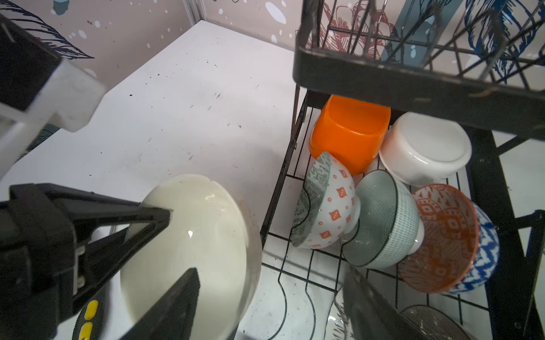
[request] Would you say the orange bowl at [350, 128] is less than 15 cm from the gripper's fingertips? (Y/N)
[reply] N.
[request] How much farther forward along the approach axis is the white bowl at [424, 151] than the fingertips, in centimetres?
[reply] 17.7 cm.
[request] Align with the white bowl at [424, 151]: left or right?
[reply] Right.
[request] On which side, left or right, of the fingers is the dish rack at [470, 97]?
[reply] Right.
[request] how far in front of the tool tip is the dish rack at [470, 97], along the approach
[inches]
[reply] 0.7 in.
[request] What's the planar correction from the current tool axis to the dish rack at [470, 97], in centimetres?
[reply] Right: 8.0 cm; up: 7.7 cm.
